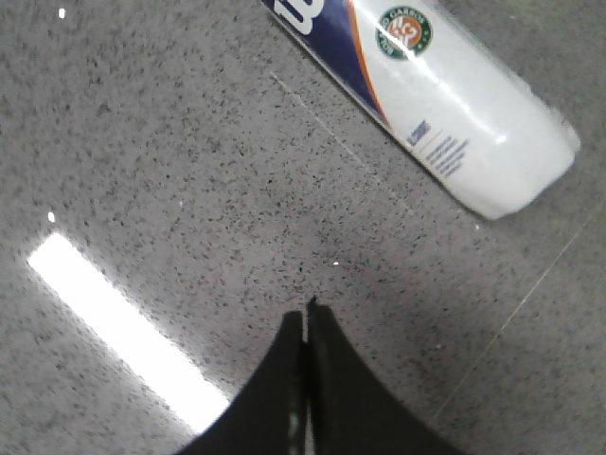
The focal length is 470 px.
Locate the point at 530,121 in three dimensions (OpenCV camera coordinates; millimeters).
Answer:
(126, -52, 257)

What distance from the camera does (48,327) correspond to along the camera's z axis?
10.85 inches

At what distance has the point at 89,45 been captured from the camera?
31.3 cm

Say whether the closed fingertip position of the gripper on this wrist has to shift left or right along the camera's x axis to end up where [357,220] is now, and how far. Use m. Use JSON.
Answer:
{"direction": "right", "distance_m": 0.035}

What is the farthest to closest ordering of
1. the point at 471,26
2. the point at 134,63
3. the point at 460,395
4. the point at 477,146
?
the point at 471,26
the point at 134,63
the point at 460,395
the point at 477,146

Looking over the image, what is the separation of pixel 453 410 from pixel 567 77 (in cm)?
25.1

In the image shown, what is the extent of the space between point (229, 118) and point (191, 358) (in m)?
0.155

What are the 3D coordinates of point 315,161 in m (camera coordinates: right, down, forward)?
(0.011, -0.037, 0.312)

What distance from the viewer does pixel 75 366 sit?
273mm

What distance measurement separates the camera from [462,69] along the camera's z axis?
0.855ft

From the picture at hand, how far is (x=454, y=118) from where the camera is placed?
26.9cm

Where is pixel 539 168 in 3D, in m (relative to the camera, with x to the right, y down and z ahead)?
(0.134, -0.027, 0.263)

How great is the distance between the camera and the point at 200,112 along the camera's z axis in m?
0.311

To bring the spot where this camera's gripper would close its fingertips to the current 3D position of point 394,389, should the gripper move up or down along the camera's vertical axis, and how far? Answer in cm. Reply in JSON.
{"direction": "down", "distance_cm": 7.3}

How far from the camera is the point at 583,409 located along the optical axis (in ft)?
0.967

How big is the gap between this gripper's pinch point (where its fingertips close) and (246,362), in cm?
17.8

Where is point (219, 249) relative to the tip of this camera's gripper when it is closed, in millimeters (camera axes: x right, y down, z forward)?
(-54, -11, 178)

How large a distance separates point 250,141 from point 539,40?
0.229 m

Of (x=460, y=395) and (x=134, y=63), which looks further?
(x=134, y=63)

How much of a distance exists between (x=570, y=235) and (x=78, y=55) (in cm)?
35.1

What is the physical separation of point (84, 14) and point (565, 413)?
404 mm

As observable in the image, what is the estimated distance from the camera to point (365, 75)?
0.922 feet

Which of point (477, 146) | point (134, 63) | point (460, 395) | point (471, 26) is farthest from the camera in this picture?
point (471, 26)

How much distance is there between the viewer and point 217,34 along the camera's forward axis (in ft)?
1.063

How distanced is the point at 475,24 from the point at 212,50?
19.4 cm

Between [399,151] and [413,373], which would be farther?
[399,151]

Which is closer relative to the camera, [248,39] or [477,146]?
[477,146]
